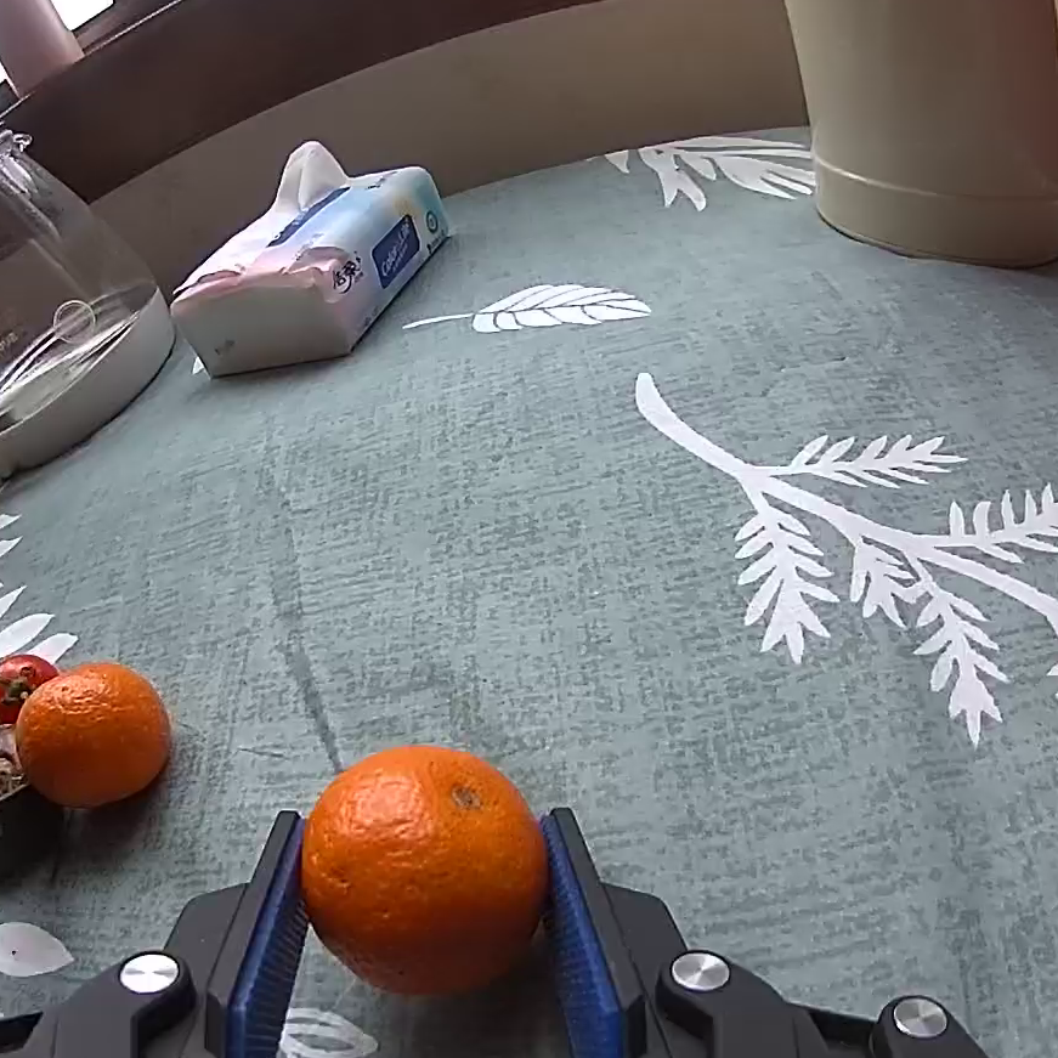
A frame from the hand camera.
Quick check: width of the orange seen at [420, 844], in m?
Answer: My estimate is 0.035 m.
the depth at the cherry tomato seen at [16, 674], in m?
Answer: It's about 0.204 m away.
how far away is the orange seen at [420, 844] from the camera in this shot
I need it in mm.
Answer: Depth: 98 mm.
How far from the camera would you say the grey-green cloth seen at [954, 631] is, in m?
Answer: Close to 0.123 m.
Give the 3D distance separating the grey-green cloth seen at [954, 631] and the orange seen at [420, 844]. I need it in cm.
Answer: Approximately 11.4 cm.
